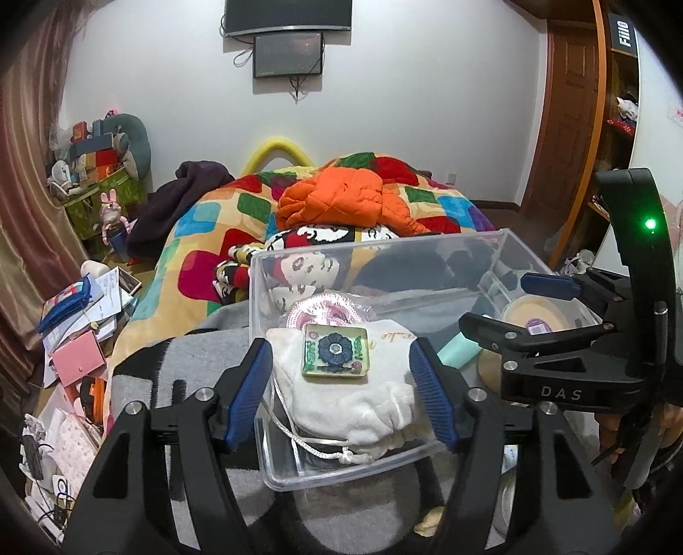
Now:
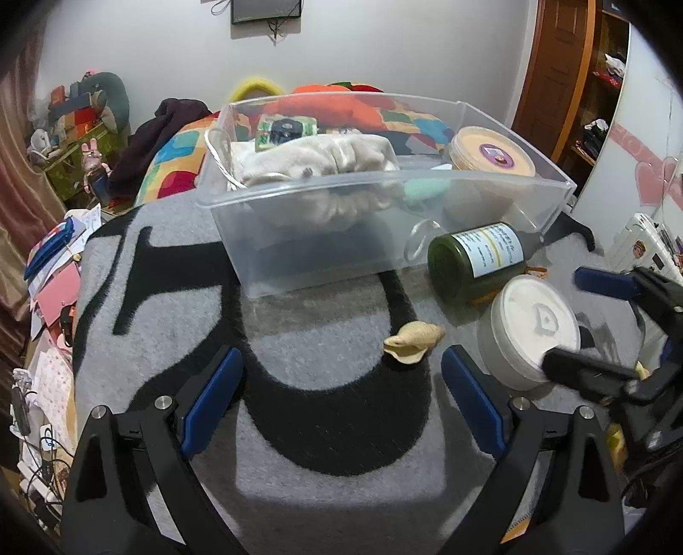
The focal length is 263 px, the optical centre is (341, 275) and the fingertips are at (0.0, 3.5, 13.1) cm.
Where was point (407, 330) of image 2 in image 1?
[432, 517]
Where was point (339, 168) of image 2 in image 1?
[395, 430]
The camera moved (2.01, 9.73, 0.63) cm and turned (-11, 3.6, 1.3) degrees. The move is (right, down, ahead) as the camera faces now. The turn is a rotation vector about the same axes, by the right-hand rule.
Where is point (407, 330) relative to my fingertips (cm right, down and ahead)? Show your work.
Match in image 1: (432, 517)
Lens distortion: too large to triangulate
Depth by eye: about 12.5 cm
Right of the camera = (x - centre x) * depth / focal length = (407 - 341) * 12.5 / 263 = 3.1 cm
Down from the camera = (y - centre y) * depth / focal length = (330 - 275) * 12.5 / 263 = 2.6 cm
Offset = (right, down, depth) - fingertips = (3.1, 2.6, 12.5) - (0.0, 3.5, 13.1) = (3.1, -0.9, -0.6) cm
Would the fingertips close on that exact spot? maybe
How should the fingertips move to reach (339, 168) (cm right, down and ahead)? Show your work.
Match in image 1: (395, 430)
Lens distortion: too large to triangulate
Depth by eye: about 11.3 cm
Right of the camera: about -0.1 cm
Down from the camera: about -4.9 cm
Offset = (right, down, depth) - fingertips = (-0.1, -4.9, 11.3) - (0.0, 3.5, 13.1) = (-0.1, -8.4, -1.8) cm
Would the fingertips close on that exact spot? no
